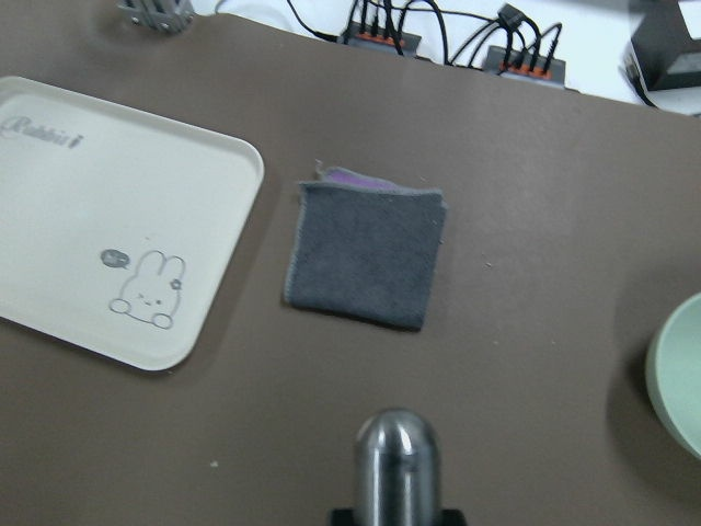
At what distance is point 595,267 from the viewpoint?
432mm

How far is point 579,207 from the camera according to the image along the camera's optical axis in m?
0.450

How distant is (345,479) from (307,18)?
0.552 meters

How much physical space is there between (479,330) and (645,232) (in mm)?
172

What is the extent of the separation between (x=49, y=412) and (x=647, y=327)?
0.497 meters

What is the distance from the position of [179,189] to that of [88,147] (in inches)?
4.16

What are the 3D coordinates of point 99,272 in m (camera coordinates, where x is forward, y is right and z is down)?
(0.452, -0.225, 0.010)

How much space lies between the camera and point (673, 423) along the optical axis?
34.2cm

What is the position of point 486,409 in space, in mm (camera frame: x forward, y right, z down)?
(402, 107, 117)

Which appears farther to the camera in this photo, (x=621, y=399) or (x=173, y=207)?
(x=173, y=207)

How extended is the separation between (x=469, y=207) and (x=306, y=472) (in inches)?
10.33

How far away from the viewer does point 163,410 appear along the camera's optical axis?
41.3 cm

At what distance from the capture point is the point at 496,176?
0.463 m

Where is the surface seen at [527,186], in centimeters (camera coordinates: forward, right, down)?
(45.8, 15.9, -6.7)

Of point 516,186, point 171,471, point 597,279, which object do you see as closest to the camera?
point 171,471

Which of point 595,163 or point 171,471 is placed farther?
point 595,163

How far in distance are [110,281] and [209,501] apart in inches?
8.11

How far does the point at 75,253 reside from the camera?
45.9 cm

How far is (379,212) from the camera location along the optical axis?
44.8 cm

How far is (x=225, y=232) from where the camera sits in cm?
45.8

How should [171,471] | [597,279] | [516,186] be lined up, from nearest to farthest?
[171,471] → [597,279] → [516,186]

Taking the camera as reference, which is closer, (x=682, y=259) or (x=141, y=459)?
(x=141, y=459)

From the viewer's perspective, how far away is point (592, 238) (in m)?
0.441
